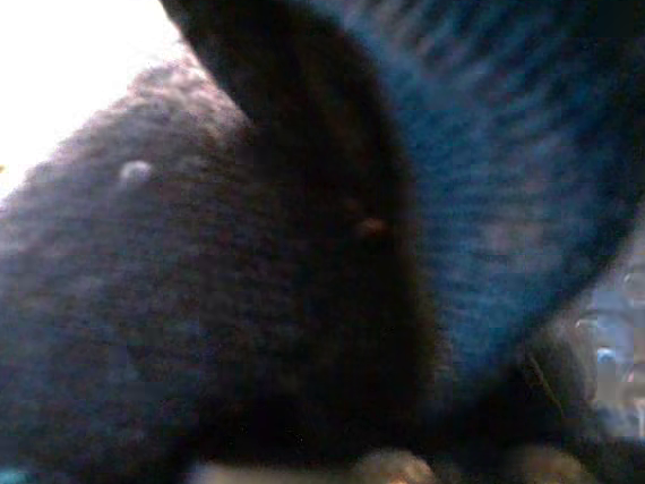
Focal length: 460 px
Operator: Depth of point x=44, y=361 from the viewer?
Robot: approx. 6.4 centimetres
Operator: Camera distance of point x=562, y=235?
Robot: approx. 7.0 centimetres
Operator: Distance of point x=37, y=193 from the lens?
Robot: approx. 6.8 centimetres
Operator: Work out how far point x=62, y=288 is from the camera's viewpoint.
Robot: approx. 6.4 centimetres
